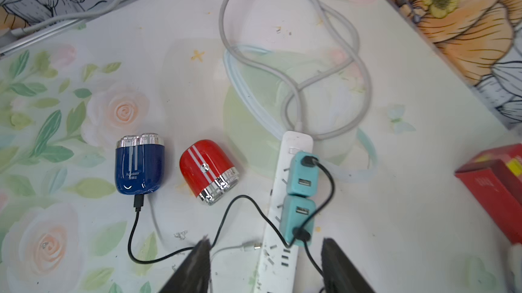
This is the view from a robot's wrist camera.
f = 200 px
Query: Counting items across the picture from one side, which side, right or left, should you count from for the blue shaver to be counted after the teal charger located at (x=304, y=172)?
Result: Right.
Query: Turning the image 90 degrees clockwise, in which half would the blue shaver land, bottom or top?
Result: Top.
